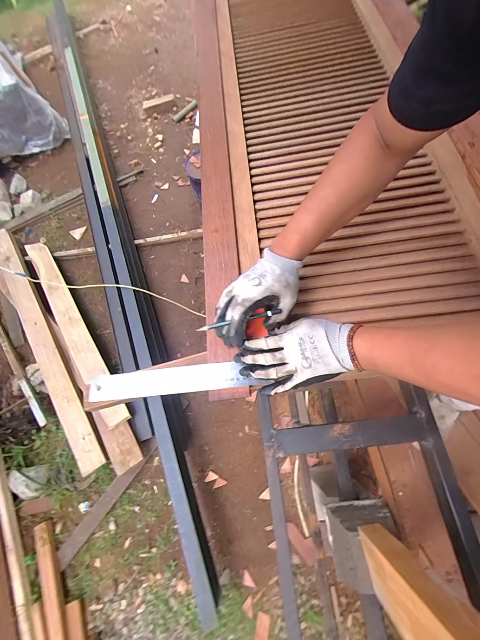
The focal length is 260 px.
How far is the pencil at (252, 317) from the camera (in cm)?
38.9
